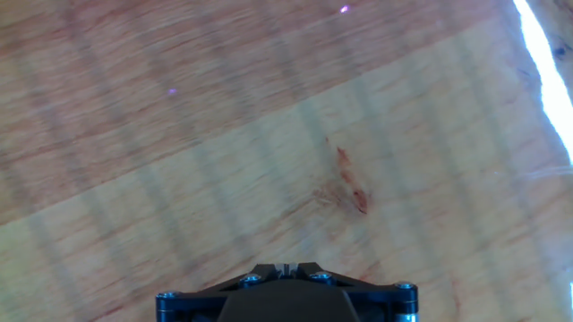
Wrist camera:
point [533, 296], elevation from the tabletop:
0.000 m.
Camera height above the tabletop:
0.285 m.
